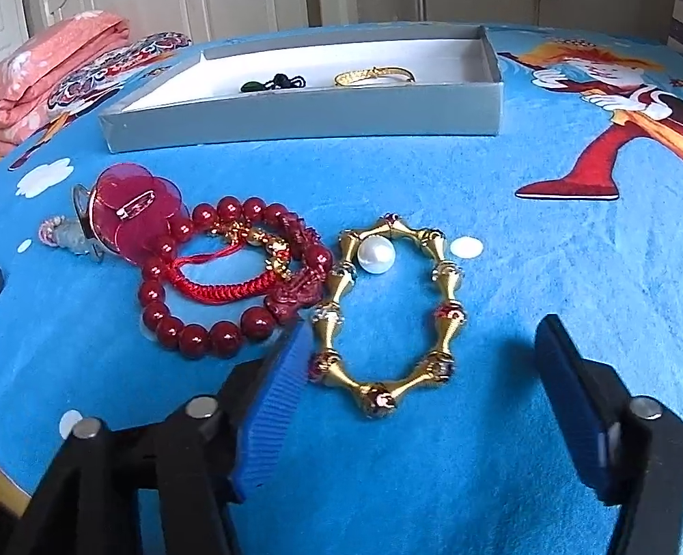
Input: Is it more than 4 centimetres from the camera to pixel (556, 393)? Answer yes or no.
Output: Yes
Input: The white pearl near (375, 257) is how far from the camera?
Output: Depth: 15.4 centimetres.
Input: What's the camera depth reading for pixel (195, 377)?
Output: Maybe 13.7 centimetres.
Input: Which is more close to camera, pixel (597, 377) or pixel (76, 246)?
Output: The closer one is pixel (597, 377).
Input: From this vantage point, how far off is pixel (499, 165)?
Output: About 20.0 centimetres from the camera.
Input: What distance separates pixel (303, 226) from the camera?
Output: Estimated at 17.4 centimetres.
Input: How far away from the viewer does pixel (208, 85) sit?
Output: Estimated at 36.5 centimetres.
